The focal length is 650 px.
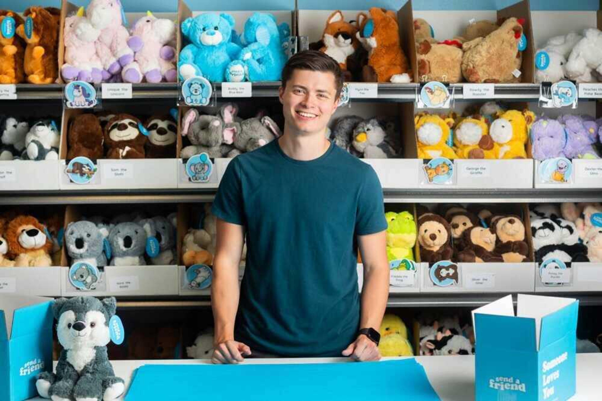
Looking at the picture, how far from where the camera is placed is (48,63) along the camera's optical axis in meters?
2.82

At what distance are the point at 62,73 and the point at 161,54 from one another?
0.43 meters

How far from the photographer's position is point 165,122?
9.79 feet

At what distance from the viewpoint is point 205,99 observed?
2707 mm

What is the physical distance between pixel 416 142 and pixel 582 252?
0.89 m

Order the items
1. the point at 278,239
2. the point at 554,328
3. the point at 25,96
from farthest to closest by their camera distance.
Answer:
the point at 25,96 → the point at 278,239 → the point at 554,328

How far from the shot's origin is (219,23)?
285 centimetres

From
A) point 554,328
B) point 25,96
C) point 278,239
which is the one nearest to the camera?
point 554,328

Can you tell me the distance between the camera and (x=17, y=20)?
9.39ft

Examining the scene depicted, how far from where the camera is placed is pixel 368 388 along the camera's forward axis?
1438 millimetres

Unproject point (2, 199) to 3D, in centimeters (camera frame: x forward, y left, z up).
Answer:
(276, 126, 0)

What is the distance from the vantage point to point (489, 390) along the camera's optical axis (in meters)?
1.30

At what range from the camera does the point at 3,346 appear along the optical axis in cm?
138

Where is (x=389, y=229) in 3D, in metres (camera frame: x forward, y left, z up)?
(2.85, -0.39, -0.13)

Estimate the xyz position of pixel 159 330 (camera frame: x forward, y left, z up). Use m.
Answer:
(3.08, 0.67, -0.61)

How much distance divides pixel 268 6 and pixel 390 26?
64cm

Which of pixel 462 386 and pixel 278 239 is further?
pixel 278 239

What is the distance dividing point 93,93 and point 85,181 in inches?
14.6

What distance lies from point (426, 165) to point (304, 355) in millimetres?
1153

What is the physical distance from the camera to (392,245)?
285 cm

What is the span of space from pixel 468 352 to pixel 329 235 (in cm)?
129

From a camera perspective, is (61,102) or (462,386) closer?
(462,386)

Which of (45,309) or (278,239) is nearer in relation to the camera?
(45,309)
